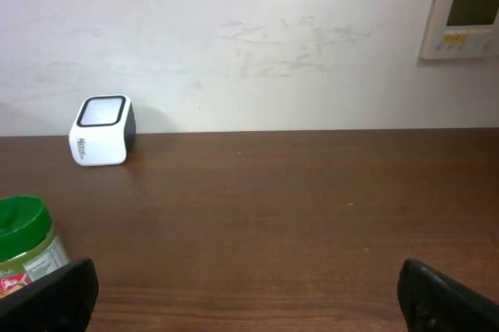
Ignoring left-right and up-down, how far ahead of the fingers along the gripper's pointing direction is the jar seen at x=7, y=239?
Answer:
122 millimetres in the pointing direction.
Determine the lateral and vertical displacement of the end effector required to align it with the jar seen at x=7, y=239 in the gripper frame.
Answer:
Move 193 millimetres left and 85 millimetres down.
